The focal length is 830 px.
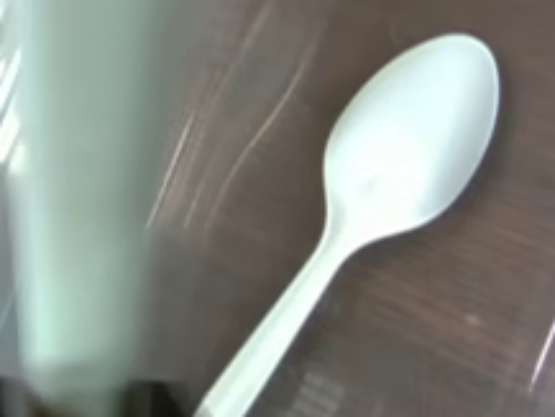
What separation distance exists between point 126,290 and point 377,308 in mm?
74

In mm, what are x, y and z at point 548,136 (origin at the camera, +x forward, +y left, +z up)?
(244, -70, 20)

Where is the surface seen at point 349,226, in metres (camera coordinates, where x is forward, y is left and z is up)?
(0.247, -0.018, -0.004)

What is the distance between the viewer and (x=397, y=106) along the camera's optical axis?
24.5 centimetres

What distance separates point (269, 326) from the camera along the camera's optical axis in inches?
9.83

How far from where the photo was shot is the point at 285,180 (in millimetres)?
254

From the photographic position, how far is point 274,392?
25.0 centimetres

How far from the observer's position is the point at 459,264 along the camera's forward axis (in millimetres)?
245

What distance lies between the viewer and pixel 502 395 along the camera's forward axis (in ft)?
0.790

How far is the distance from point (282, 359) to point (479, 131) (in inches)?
3.28

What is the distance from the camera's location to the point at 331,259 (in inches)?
9.78

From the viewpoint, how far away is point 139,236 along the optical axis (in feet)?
0.851

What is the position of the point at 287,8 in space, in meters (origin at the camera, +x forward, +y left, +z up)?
(0.258, -0.003, 0.061)

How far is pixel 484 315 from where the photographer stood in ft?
0.797
